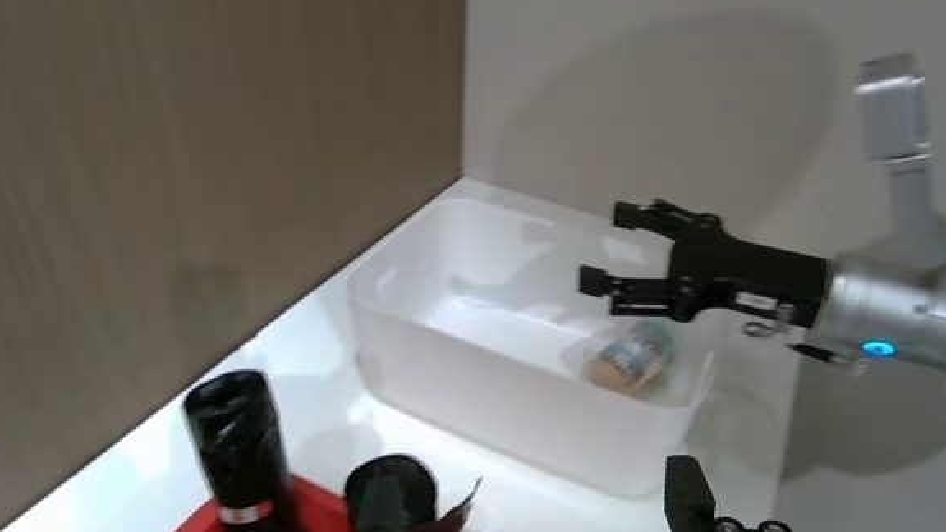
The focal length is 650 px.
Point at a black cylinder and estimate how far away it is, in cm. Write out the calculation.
Position in the image: (232, 416)
Edges: (217, 501), (290, 476)
Apparent size = √((290 - 217)² + (501 - 476)²) = 77 px
Real size ≈ 4.3 cm
Depth = focal length × real size / apparent size = 650 × 4.3 / 77 = 36.3 cm
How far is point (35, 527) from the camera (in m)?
0.464
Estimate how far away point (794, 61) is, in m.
0.671
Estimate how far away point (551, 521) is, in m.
0.488
